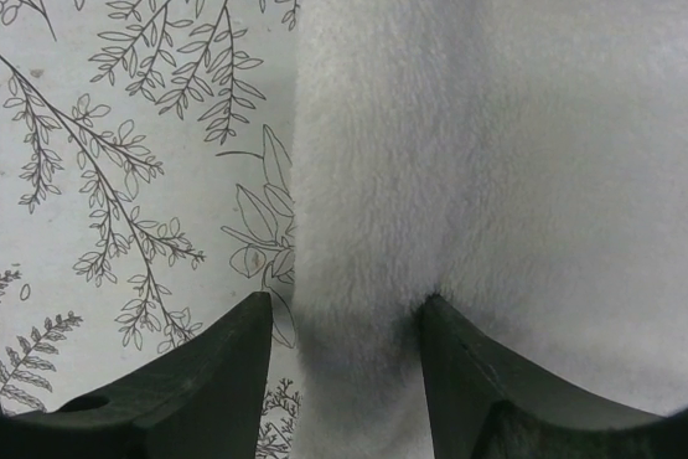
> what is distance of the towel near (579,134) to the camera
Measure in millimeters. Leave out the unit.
131
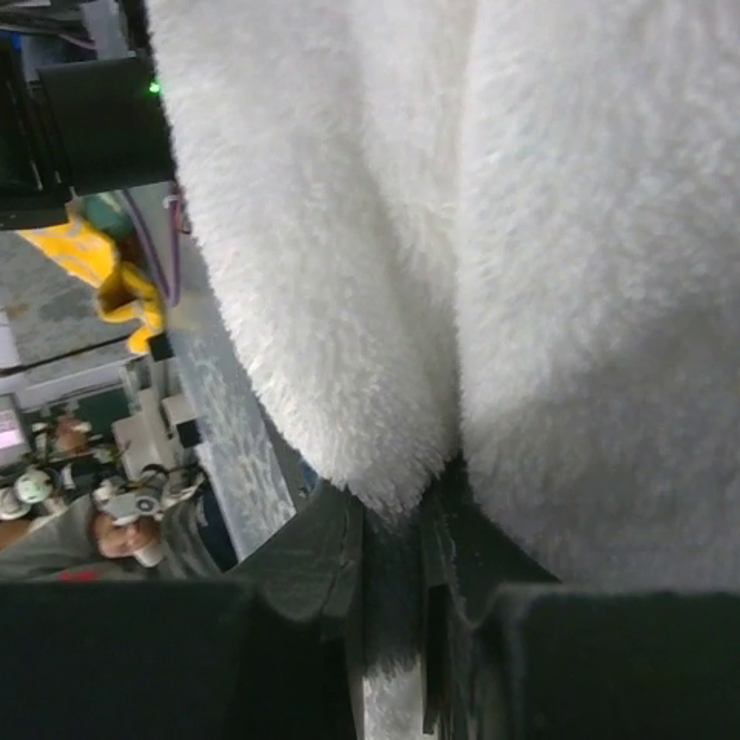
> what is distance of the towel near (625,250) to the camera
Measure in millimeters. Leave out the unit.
95
